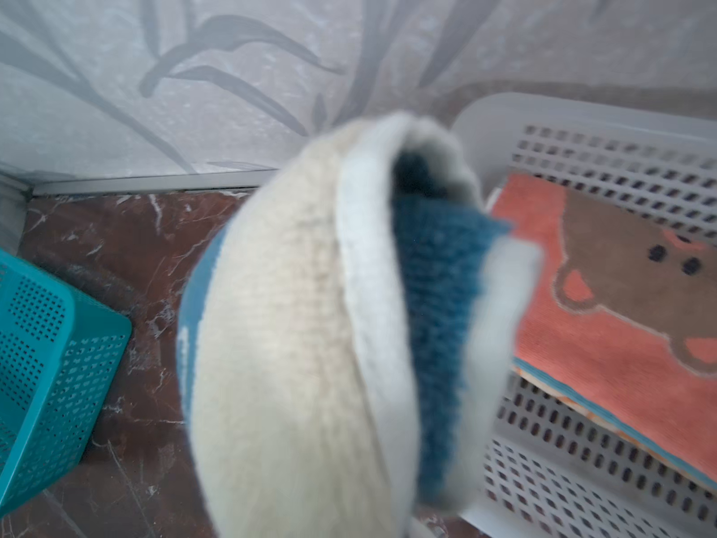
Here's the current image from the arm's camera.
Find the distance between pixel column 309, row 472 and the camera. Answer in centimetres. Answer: 5.9
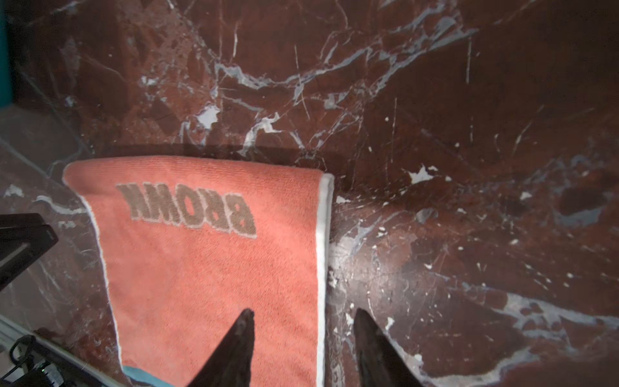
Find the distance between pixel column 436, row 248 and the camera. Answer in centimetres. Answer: 13.6
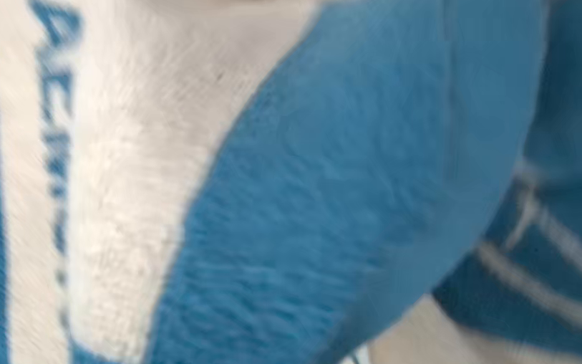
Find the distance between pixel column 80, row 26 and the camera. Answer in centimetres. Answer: 18.7
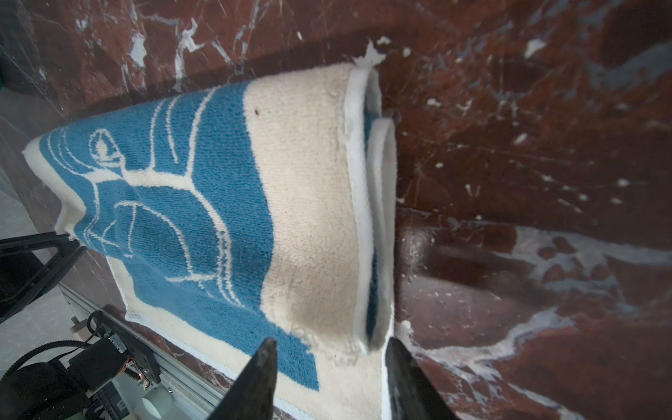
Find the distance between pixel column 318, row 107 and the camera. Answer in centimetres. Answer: 8.2
